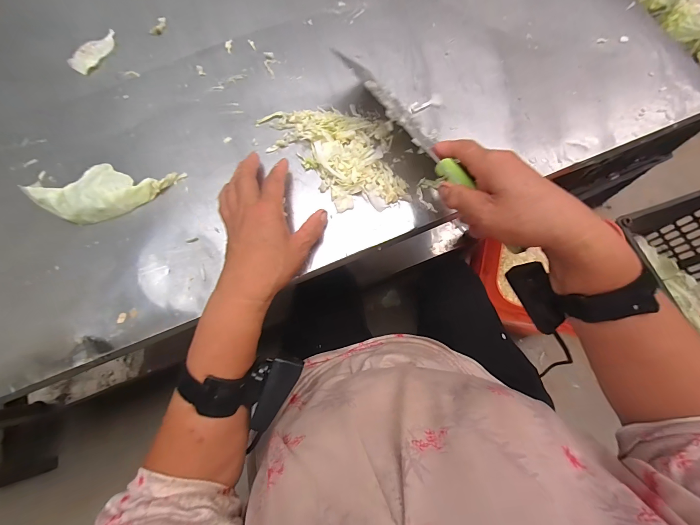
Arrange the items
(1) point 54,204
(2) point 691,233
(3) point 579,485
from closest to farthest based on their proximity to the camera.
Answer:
(3) point 579,485 → (1) point 54,204 → (2) point 691,233

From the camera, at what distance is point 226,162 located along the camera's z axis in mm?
379

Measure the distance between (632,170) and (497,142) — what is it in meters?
0.880

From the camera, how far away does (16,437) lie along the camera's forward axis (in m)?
0.904

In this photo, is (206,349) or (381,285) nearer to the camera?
(206,349)

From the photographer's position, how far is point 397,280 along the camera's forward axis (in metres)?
1.114

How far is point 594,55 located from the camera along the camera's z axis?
0.406 meters

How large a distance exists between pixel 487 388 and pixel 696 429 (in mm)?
149

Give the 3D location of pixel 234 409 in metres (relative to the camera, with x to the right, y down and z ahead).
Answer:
(-0.106, 0.135, 0.287)

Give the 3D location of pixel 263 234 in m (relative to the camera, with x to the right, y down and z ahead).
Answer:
(-0.079, -0.026, 0.285)

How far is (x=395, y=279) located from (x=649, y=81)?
2.629 ft

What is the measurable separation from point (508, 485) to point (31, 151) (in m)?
0.620

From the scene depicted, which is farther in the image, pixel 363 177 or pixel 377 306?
pixel 377 306

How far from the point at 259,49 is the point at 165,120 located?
0.163 metres

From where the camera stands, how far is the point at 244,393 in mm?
284

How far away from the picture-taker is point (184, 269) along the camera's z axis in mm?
339

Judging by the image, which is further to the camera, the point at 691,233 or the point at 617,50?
the point at 691,233

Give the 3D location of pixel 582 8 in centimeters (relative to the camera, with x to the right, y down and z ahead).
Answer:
(32.4, -35.4, 43.5)

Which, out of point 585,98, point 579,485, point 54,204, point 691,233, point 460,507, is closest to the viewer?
point 460,507

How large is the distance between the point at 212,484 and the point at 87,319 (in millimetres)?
211

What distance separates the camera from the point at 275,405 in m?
0.299

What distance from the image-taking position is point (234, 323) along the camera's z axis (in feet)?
0.904

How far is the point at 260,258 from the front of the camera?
28.0cm
